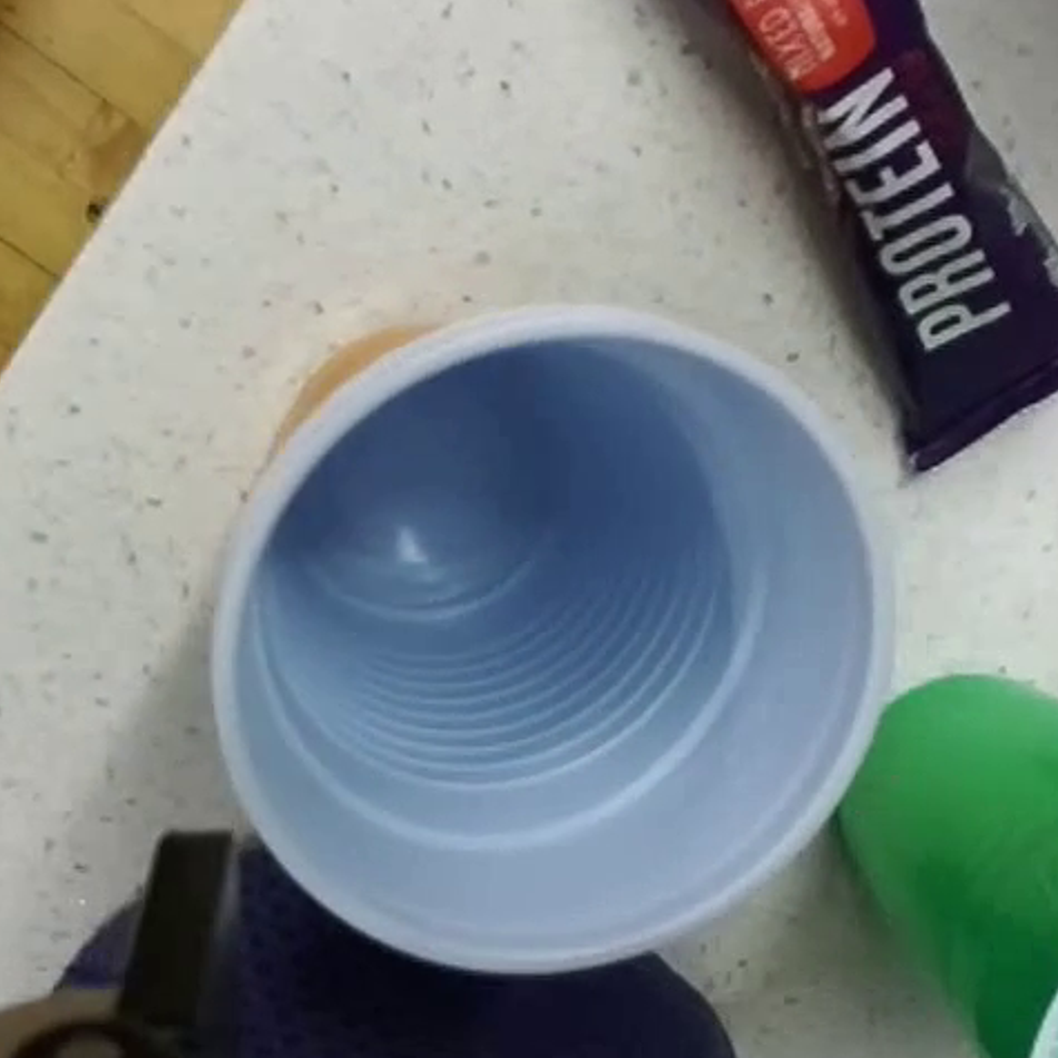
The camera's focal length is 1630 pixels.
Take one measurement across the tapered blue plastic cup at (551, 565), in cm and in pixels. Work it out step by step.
Actual span ≈ 9.3 cm
Edges: (551, 308), (551, 970)
Span in pixels = 970 - 308 = 662 px
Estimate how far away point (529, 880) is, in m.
0.251
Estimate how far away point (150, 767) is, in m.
0.345
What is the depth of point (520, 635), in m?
0.316
